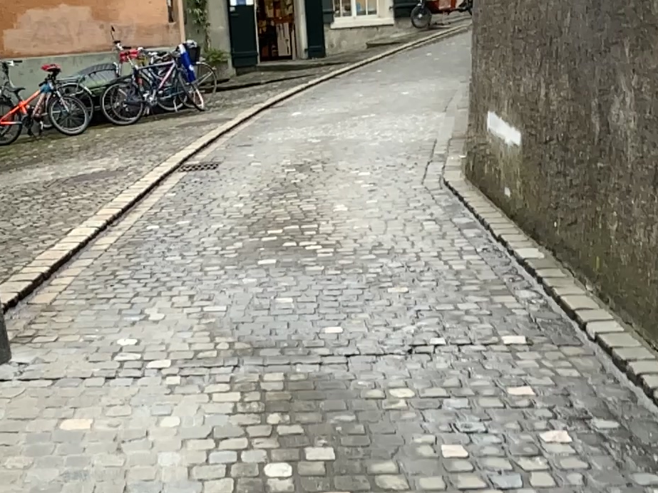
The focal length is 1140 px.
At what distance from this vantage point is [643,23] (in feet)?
14.6

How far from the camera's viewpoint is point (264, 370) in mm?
4302

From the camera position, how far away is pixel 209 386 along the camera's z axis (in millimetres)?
4147

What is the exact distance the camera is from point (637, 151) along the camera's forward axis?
14.8 feet

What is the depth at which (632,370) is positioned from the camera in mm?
4186

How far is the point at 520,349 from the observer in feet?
14.8

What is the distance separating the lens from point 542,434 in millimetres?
3653

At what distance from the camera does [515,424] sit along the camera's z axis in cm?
375
